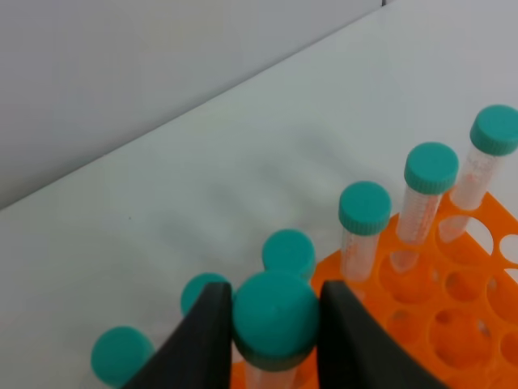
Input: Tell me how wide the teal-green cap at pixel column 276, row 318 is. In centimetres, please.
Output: Probably around 1.9 cm.
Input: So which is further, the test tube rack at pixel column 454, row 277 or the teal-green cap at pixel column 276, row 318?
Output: the test tube rack
